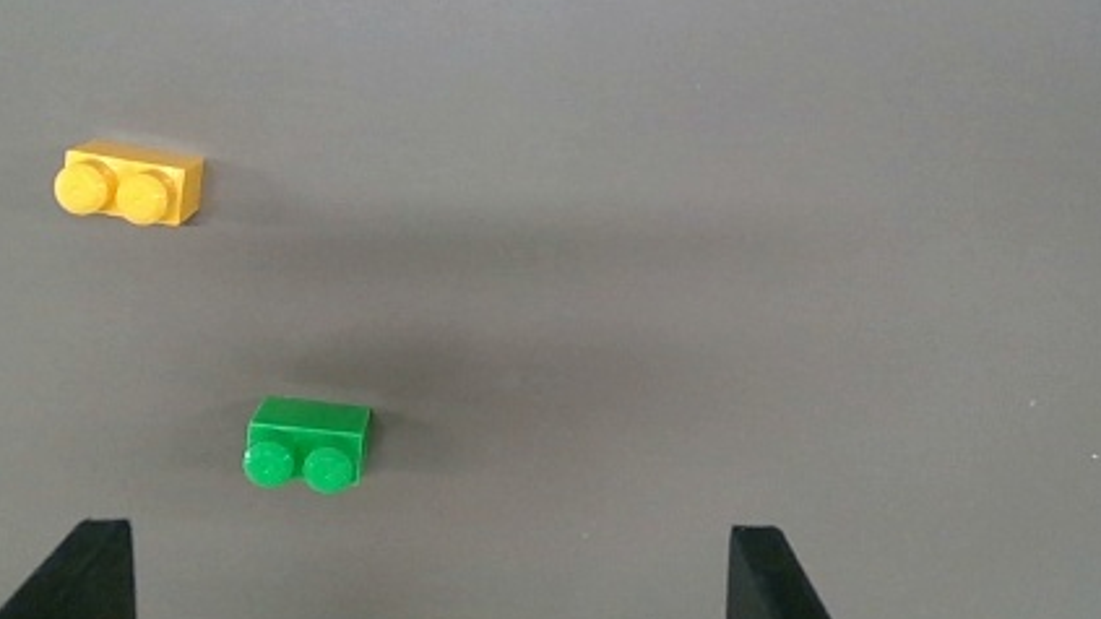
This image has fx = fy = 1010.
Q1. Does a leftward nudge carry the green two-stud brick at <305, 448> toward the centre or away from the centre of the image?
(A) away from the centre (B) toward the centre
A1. (A)

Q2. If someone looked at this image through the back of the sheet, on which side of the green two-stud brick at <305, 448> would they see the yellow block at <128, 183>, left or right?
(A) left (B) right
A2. (B)

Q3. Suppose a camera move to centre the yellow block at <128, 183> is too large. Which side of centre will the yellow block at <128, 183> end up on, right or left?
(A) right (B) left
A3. (A)

